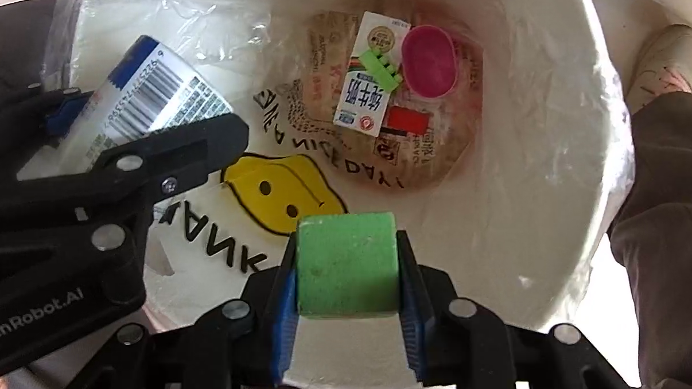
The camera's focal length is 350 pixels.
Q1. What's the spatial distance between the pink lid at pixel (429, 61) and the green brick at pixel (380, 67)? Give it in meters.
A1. 0.047

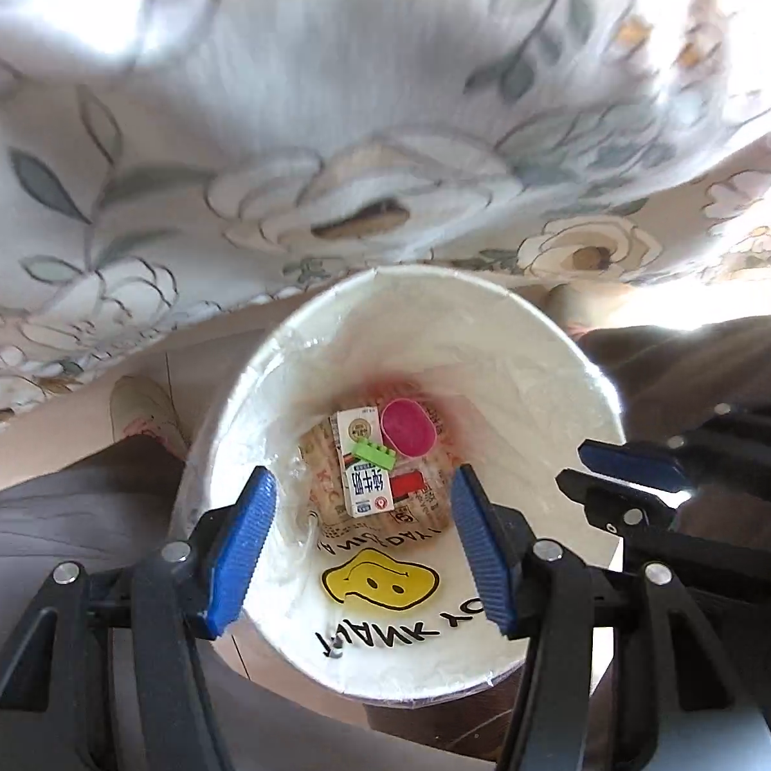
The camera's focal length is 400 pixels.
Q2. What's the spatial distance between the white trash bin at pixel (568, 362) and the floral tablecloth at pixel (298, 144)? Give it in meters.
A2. 0.205

